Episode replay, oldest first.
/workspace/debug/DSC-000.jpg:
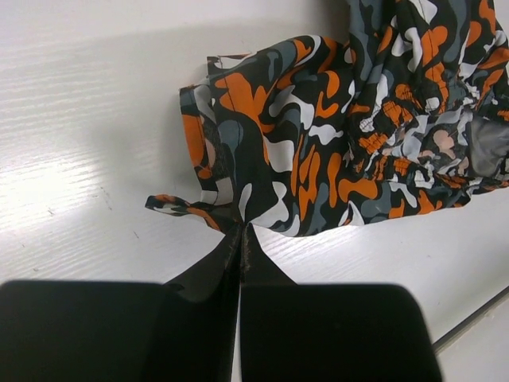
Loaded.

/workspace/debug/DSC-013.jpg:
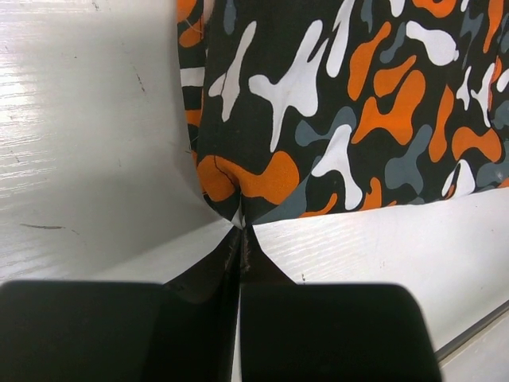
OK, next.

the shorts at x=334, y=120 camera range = 16.2 centimetres
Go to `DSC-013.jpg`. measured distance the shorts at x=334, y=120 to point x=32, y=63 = 13.0 centimetres
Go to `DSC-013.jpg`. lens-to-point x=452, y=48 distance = 19.5 centimetres
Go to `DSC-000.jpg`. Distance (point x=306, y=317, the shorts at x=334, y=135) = 26.3 centimetres
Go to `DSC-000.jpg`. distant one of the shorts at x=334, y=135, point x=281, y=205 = the shorts at x=334, y=135
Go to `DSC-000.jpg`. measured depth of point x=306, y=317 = 3.2 centimetres
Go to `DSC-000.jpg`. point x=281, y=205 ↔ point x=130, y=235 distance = 13.7 centimetres
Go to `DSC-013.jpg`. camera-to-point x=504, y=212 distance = 32.2 centimetres
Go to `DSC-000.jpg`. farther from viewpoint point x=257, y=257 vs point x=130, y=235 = point x=130, y=235
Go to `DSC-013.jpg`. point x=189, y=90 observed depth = 12.7 centimetres
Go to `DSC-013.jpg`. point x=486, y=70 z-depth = 21.9 centimetres
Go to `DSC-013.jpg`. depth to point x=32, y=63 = 10.6 centimetres
